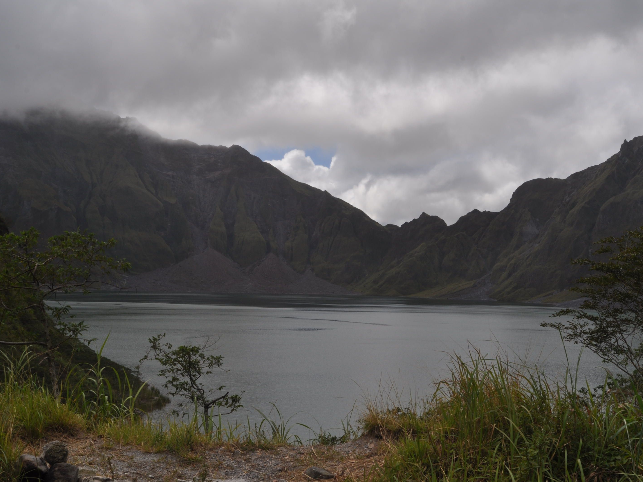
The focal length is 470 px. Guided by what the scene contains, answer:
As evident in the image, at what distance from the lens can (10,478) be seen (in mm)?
4036

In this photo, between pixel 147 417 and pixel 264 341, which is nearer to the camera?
pixel 147 417

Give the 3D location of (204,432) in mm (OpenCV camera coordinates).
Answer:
(-1694, 2785, 6815)

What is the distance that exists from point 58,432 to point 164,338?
150 feet

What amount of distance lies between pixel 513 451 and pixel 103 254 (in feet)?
26.1

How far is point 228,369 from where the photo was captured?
34042 millimetres

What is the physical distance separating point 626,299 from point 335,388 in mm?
18334

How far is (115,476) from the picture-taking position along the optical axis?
14.6 feet

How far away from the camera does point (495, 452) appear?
152 inches

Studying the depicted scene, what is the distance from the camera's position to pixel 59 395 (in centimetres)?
622

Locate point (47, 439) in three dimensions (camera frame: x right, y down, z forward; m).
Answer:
(-3.03, 2.20, 5.21)

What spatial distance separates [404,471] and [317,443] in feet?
14.3

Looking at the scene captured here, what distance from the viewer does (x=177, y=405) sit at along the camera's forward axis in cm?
2445

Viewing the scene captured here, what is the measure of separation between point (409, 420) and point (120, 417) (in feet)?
12.1

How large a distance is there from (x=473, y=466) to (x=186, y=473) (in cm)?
284

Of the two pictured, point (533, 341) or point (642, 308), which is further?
point (533, 341)

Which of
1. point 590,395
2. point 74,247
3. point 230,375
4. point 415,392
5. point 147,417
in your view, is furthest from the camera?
point 230,375

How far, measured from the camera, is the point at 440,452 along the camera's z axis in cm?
430

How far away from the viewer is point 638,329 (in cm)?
2043

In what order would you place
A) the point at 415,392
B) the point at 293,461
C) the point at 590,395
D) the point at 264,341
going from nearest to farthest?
1. the point at 590,395
2. the point at 293,461
3. the point at 415,392
4. the point at 264,341

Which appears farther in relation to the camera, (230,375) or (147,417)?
(230,375)

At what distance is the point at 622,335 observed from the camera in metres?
19.6

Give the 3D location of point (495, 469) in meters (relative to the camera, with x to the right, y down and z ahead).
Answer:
(1.49, 1.97, 4.02)
